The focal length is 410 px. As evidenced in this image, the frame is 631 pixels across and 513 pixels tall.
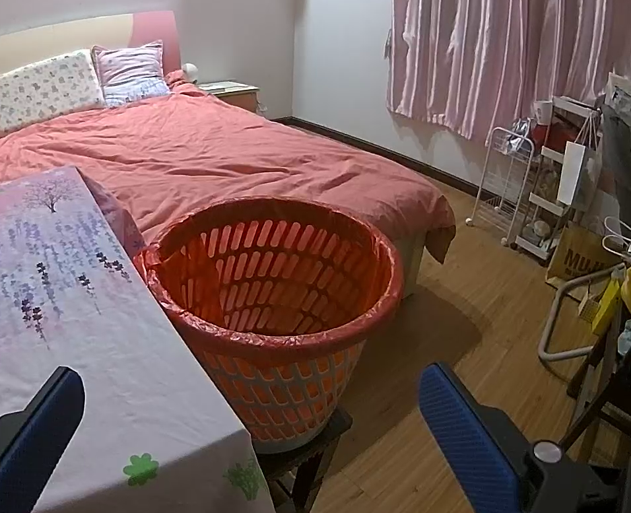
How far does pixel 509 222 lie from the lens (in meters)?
2.086

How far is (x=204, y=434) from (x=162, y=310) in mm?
131

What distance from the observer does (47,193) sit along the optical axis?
497 mm

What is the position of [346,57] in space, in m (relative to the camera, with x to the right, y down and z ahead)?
(0.267, -1.470, 2.780)

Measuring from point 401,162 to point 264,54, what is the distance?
4.405ft

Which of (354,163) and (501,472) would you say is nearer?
(501,472)

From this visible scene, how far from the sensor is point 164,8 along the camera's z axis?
2.168 meters

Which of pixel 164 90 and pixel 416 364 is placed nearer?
pixel 416 364

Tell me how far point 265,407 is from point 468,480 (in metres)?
0.332

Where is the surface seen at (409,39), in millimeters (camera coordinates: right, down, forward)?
(646, -1374, 2304)

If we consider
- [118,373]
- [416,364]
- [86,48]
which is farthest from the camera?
[86,48]

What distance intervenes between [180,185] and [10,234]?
75.6 centimetres

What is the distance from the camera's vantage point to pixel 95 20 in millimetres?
1842

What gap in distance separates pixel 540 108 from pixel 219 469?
75.19 inches

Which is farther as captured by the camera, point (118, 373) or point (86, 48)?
point (86, 48)

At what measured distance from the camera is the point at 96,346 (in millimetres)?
281

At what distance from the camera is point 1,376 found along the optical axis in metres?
0.235

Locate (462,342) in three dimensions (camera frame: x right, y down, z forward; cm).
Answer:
(52.4, 29.8, 135.2)

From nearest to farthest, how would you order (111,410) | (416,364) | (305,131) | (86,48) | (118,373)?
1. (111,410)
2. (118,373)
3. (416,364)
4. (86,48)
5. (305,131)

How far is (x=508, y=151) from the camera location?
1.833m

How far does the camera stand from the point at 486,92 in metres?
2.070

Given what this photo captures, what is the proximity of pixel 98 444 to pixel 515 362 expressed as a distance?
139.0cm

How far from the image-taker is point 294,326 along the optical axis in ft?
2.034
